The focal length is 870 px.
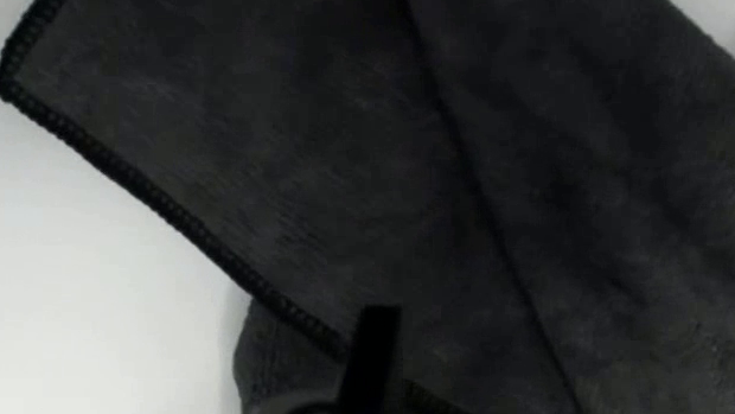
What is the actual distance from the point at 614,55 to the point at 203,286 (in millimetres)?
126

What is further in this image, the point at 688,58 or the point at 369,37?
the point at 369,37

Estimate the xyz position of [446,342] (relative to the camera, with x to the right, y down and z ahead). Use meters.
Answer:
(0.021, 0.035, 0.223)

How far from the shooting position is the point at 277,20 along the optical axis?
0.234 meters

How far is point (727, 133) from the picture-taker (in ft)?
0.684

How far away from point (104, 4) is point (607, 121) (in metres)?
0.134

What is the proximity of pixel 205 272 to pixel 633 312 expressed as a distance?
0.117 m

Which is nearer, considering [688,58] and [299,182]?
[688,58]

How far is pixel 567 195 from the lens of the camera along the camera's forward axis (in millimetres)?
226

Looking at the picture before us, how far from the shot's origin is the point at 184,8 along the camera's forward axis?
237 millimetres

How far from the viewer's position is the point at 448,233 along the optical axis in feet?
0.746

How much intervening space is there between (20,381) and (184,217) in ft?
0.200

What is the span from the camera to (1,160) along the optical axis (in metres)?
0.236

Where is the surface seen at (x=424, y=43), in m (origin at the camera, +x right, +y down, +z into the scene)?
(0.015, -0.041, 0.221)

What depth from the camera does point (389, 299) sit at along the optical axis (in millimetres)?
224

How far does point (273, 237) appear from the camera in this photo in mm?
231

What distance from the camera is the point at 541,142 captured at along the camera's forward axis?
0.224 m

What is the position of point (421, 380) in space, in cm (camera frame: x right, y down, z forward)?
(1.4, 4.4, 22.0)

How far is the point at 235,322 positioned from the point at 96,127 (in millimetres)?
63

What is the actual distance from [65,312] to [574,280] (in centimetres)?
13.5

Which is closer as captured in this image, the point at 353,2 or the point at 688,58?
the point at 688,58
